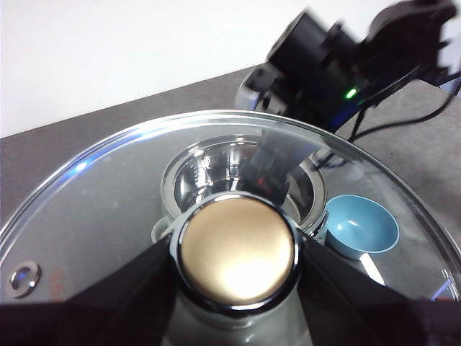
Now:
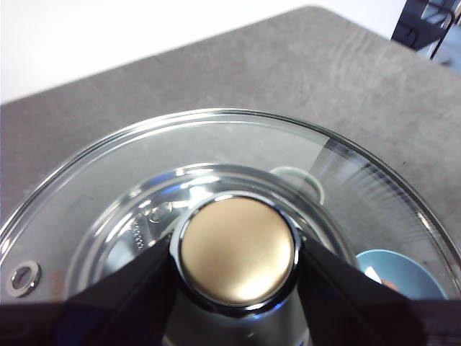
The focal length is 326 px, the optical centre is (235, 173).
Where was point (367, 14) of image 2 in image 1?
hidden
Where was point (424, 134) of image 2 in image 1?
[411, 136]
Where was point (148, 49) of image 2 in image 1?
[201, 75]
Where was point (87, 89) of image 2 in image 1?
[158, 100]
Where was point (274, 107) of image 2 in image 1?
hidden
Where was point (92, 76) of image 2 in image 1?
[161, 92]
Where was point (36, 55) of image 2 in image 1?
[127, 75]
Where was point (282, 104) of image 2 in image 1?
hidden
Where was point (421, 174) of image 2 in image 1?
[403, 162]
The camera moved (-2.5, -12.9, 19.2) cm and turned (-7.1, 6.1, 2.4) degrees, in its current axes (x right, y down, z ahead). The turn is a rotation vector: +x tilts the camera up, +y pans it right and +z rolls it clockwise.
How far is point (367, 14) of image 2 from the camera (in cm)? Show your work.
In image 1: hidden, so can't triangulate
Depth by eye ≈ 123.0 cm
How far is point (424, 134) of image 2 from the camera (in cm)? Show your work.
In image 1: (411, 136)
Lens distortion: small
With the camera's turn undone = (411, 136) rotated by (7.1, -6.1, -2.4) degrees = (369, 91)
Parallax in x = 369 − 424 = -55 px
Pixels from centre = 369 − 235 = 134 px
Depth = (focal length × move right − pixels from centre × move ahead) ÷ parallax = (326 × (-2.5) − 134 × 19.2) ÷ (-55) = (-815 − 2572.8) ÷ (-55) = -3387.8 ÷ (-55) = 61.6 cm
